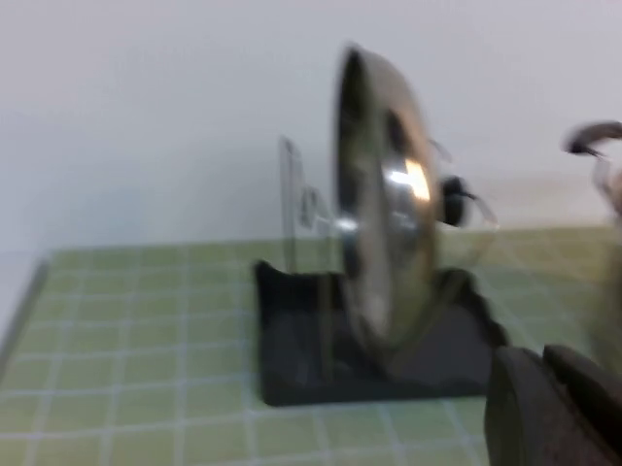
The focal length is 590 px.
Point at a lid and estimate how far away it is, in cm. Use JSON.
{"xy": [387, 189], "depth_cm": 37.2}
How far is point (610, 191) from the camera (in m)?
0.48
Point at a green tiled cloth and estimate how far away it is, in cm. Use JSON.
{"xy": [130, 371], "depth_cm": 48.4}
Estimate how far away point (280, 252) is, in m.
0.65
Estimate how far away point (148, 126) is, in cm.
58.9
